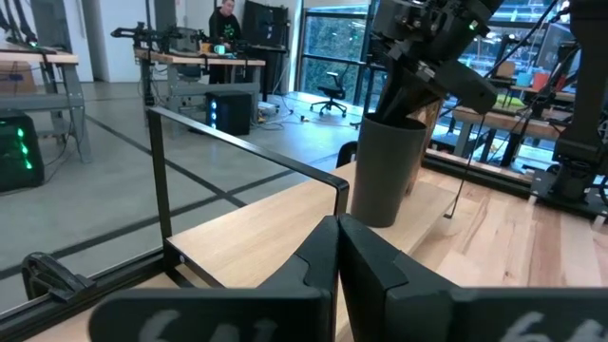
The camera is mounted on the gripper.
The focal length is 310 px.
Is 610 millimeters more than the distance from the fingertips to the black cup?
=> yes
